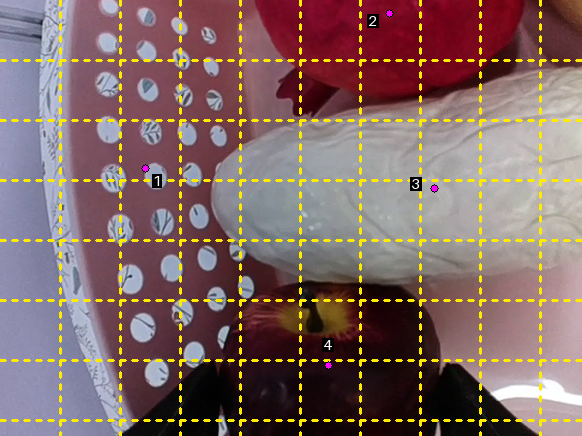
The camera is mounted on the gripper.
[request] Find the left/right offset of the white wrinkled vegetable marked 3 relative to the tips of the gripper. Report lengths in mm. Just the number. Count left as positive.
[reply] -21
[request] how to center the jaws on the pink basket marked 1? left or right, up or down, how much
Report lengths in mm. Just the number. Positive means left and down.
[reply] [56, -55]
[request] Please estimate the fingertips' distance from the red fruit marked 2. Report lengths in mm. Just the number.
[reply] 96
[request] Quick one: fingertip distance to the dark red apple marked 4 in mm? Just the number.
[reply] 27
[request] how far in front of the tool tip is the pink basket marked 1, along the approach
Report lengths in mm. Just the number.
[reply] 29
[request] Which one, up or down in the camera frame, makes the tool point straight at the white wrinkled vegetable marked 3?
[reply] up
